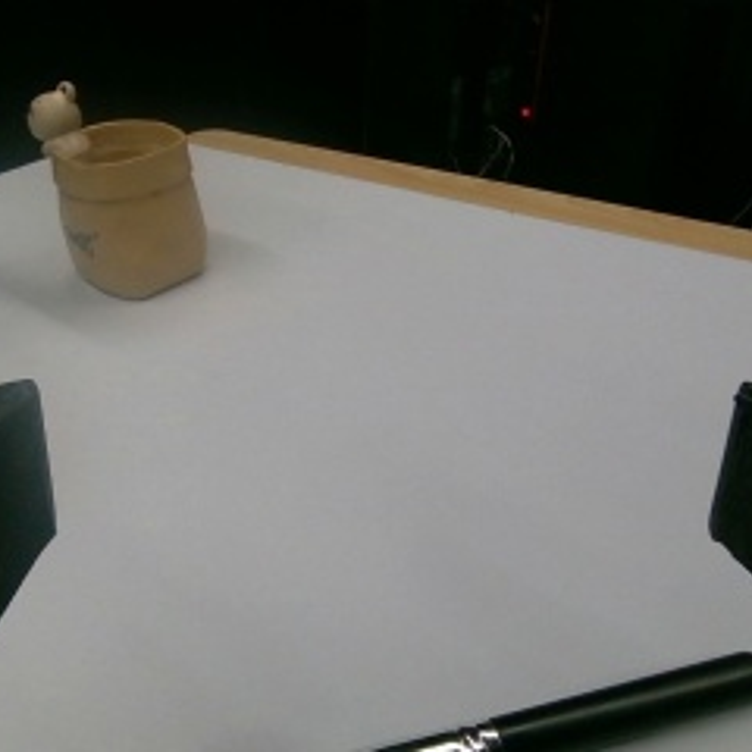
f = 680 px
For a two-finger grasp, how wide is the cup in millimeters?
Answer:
About 71 mm, judging by the image.
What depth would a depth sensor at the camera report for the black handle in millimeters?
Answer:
Its depth is about 159 mm.
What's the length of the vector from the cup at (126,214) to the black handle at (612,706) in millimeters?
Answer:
Around 294 mm, point to point.
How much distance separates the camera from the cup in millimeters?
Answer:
I'd say 342 mm.
